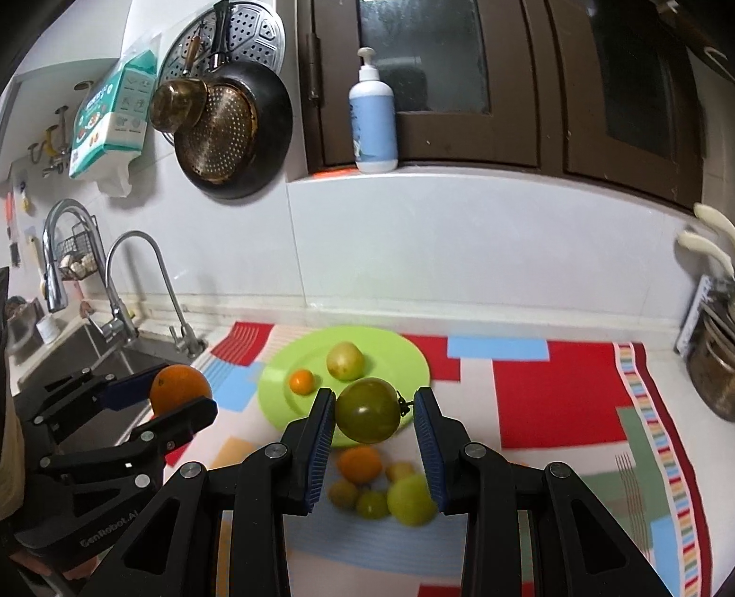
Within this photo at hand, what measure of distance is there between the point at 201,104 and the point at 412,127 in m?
0.312

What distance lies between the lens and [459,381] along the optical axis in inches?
13.96

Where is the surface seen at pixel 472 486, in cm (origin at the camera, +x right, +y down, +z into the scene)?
(2.7, 4.7, 5.9)

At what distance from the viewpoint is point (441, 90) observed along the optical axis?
1.129 feet

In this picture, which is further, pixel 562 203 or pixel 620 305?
pixel 620 305

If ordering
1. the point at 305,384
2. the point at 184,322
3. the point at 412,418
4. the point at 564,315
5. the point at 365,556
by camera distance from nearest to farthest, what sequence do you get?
the point at 365,556, the point at 412,418, the point at 305,384, the point at 564,315, the point at 184,322

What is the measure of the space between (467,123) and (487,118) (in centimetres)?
3.1

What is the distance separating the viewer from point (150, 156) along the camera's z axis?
1.340 feet

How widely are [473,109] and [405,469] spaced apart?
46.8cm

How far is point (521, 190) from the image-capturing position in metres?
0.321

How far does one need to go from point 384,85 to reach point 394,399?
38.2 cm

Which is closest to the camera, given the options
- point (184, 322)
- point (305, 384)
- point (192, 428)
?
point (192, 428)

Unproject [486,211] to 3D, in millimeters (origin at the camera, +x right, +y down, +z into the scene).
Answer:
(154, -115, 347)

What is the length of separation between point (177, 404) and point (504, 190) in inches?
15.57

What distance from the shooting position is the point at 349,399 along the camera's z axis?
0.111 meters

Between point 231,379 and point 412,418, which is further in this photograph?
point 231,379

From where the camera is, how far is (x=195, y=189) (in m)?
0.425

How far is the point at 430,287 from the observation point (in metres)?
0.418

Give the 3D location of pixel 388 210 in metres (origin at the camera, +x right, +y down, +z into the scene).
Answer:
(0.028, -0.119, 0.379)

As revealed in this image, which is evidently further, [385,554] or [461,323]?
[461,323]

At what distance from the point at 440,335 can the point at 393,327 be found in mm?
74

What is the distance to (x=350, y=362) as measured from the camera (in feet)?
1.139

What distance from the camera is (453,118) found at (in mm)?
355
